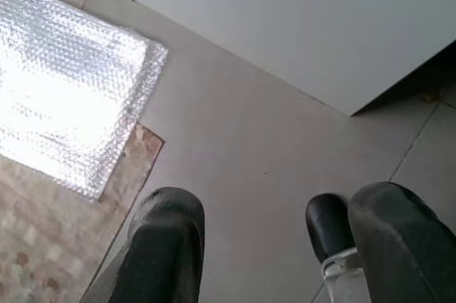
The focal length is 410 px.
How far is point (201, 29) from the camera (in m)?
0.59
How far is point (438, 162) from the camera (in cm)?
63.5
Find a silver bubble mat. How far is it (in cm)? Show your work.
Pixel: (50, 98)
Edges: (16, 161), (82, 12)
Span in the image = sqrt((82 - 16)**2 + (161 - 12)**2) = 163 px
True span ~ 28.9 cm
Depth = focal length * true span / span in the image = 410 * 28.9 / 163 = 72.7 cm
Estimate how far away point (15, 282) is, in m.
0.76
